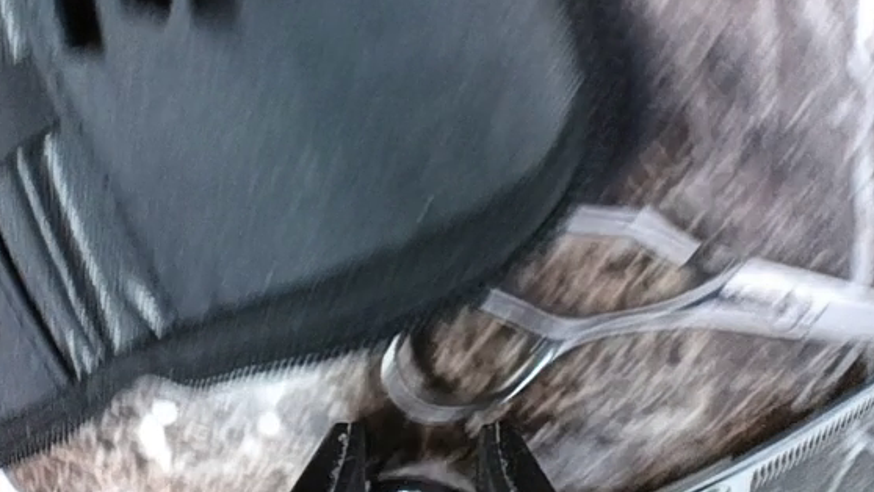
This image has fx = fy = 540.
So the gripper's too far from the black case located at column 240, row 137 — which way should it move in the image, up or down?
up
Which sideways direction is toward the scissors located at column 752, row 296 for the gripper, left or right?
right
For avoiding the black case located at column 240, row 137, which lateral direction is correct for the gripper?
right
Avoiding the scissors located at column 752, row 296: gripper up or down in frame?
down
